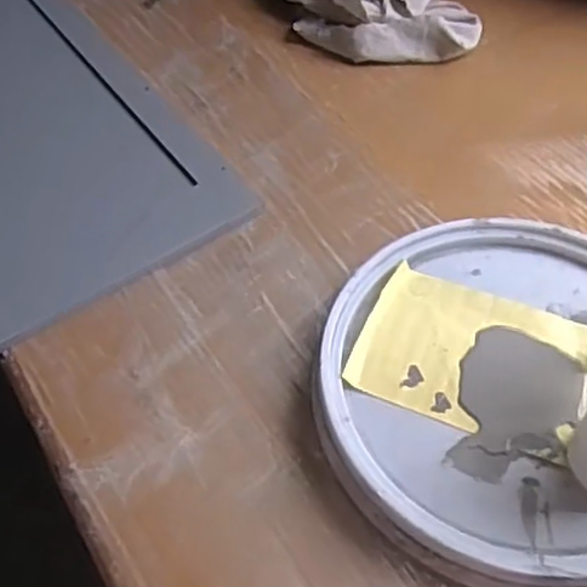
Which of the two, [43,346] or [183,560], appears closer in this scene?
[183,560]

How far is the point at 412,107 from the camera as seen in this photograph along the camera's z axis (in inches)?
33.16

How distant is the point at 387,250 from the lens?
0.66 meters

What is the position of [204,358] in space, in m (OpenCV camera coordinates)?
(-0.076, 0.054, 0.647)

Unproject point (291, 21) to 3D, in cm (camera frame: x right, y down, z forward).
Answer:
(-0.3, -33.3, 92.3)

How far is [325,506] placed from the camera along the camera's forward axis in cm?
57.0

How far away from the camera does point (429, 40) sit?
86.5 cm

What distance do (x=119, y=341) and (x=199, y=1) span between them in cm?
52.4

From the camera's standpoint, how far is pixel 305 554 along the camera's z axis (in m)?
0.55

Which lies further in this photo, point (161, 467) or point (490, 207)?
point (490, 207)

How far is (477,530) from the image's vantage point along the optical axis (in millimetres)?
531

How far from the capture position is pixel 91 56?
893 mm

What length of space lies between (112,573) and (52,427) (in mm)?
126

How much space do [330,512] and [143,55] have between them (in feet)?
1.94

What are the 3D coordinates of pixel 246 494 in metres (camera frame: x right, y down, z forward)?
(-0.035, 0.147, 0.576)

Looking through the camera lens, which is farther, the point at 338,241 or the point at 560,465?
the point at 338,241

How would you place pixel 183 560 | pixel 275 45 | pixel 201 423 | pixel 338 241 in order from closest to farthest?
pixel 183 560 < pixel 201 423 < pixel 338 241 < pixel 275 45

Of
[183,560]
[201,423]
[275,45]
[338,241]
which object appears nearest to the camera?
[183,560]

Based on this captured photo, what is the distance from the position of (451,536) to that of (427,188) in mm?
367

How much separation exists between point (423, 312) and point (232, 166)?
0.844 feet

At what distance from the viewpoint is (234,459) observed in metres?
0.59

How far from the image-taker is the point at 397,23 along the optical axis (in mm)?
866

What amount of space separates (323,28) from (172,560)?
0.62 meters
